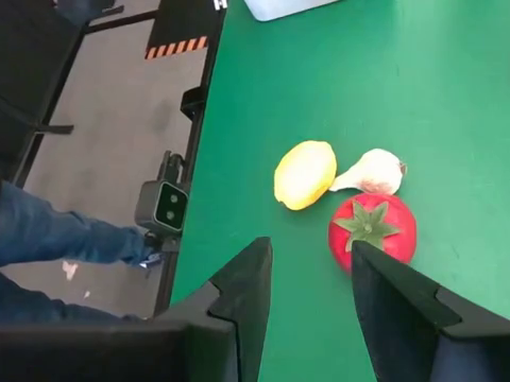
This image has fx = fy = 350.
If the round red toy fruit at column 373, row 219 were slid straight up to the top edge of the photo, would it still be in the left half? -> no
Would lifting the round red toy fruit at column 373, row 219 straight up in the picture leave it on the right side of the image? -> yes
